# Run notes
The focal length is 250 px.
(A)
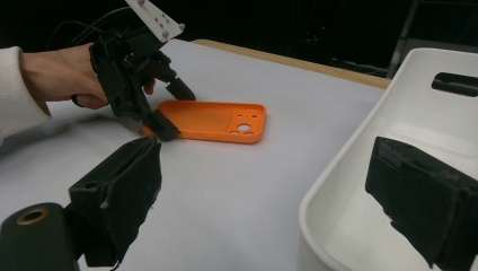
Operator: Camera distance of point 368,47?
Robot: roughly 177.2 cm
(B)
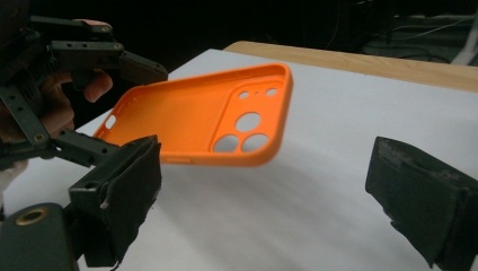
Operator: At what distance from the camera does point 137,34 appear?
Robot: roughly 104.9 cm
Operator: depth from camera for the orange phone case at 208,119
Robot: roughly 16.5 cm
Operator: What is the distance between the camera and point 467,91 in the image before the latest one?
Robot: roughly 26.4 cm
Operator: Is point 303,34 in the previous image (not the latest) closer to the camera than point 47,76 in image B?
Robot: nope
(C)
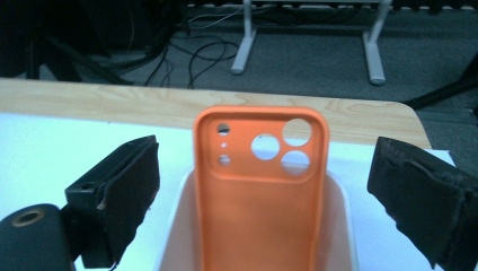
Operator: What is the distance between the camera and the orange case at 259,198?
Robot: roughly 15.3 cm
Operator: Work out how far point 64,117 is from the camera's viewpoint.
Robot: roughly 36.0 cm
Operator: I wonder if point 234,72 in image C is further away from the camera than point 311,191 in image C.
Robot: yep
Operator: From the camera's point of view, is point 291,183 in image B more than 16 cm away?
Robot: yep
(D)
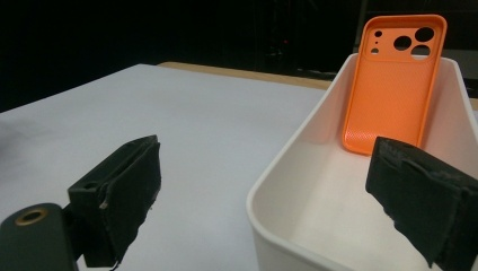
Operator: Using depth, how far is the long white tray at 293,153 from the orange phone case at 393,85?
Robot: roughly 18.8 cm
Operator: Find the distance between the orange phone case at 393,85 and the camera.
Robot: roughly 26.6 cm
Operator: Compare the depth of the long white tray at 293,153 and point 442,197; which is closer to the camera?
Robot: point 442,197
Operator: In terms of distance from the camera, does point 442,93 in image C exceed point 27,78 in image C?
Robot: nope
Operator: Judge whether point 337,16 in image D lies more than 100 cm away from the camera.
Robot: yep
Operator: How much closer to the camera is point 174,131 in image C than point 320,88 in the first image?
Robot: 9.1 cm
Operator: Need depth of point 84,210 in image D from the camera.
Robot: roughly 6.0 cm
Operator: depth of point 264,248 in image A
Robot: roughly 18.3 cm
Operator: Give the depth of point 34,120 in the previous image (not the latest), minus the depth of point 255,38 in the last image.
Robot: -122.9 cm
